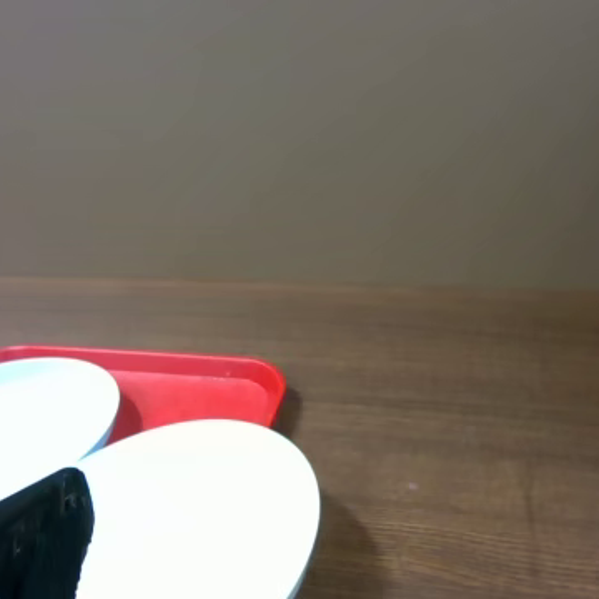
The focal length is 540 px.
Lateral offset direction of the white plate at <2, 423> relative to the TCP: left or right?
To center on the white plate at <2, 423>, the arm must translate left.

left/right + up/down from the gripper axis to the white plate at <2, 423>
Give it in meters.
In gripper coordinates, pointing the fingers straight at the white plate at <2, 423> calls for a shift of 0.268 metres left and 0.186 metres down.

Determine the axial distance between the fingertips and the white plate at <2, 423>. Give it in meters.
The gripper's remaining advance to be level with the white plate at <2, 423> is 0.258 metres.

